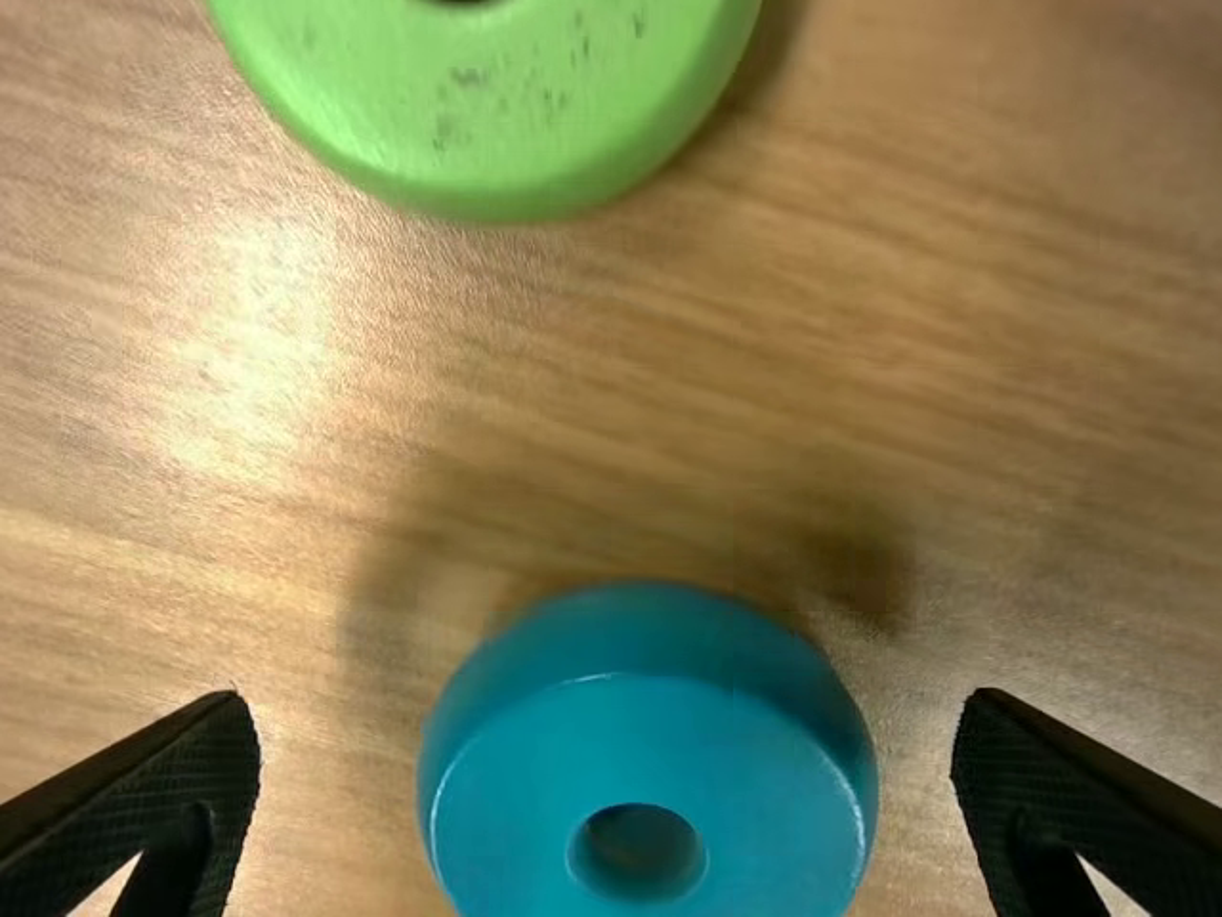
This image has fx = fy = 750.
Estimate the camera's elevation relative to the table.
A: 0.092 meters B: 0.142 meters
A

